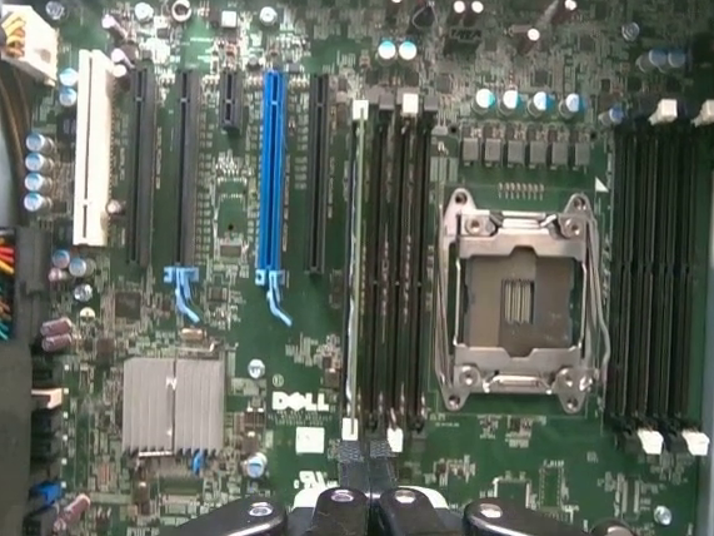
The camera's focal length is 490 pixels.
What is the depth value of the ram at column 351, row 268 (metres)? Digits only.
0.227
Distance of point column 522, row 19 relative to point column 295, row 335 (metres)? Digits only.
0.183
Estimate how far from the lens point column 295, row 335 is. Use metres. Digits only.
0.230
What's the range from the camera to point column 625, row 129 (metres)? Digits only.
0.230
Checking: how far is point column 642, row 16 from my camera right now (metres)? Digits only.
0.238
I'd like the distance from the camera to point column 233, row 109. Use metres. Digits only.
0.220
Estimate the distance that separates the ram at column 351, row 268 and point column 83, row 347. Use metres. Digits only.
0.132
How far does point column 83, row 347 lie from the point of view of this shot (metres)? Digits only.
0.225
